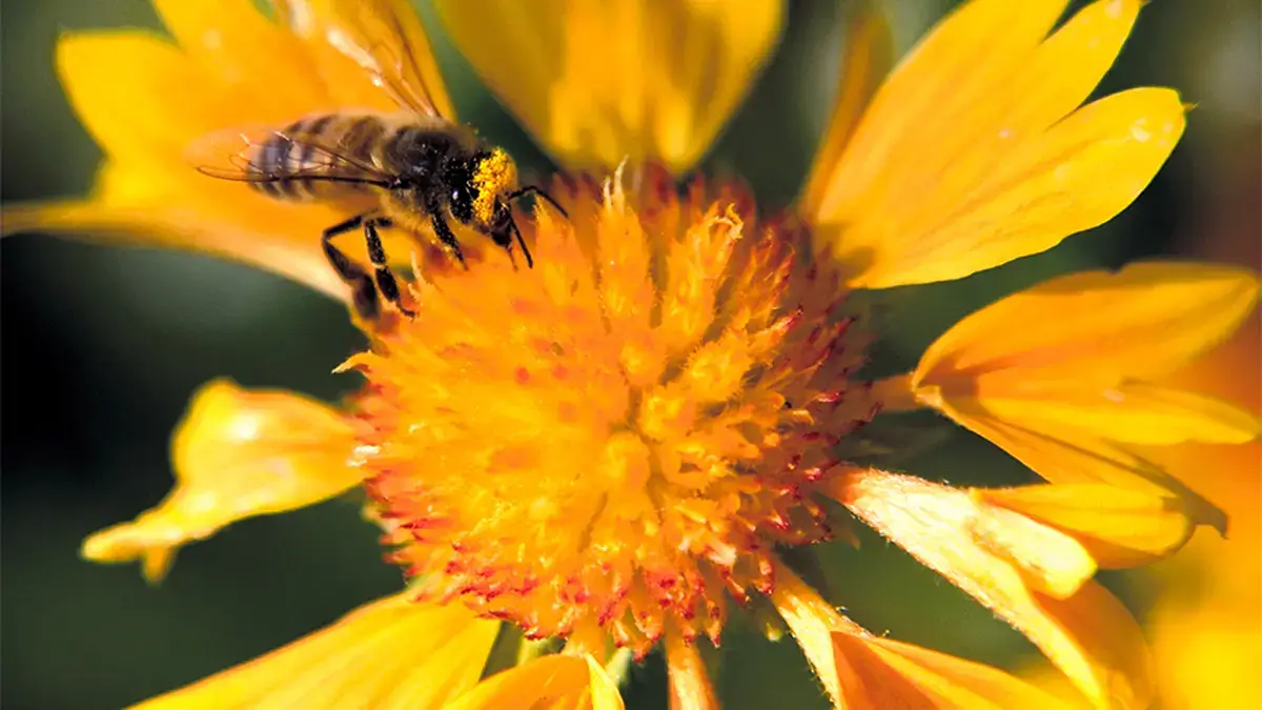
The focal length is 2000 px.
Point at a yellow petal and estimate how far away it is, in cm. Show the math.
Pixel: (1012, 577)
Opposite edges: (856, 471), (1151, 678)
Apparent size = √((1151 - 856)² + (678 - 471)²) = 360 px
True size ≈ 1.6 cm
Depth = focal length × true size / apparent size = 2000 × 1.6 / 360 = 8.9 cm
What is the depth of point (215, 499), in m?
0.11
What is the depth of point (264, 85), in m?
0.11
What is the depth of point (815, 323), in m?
0.10
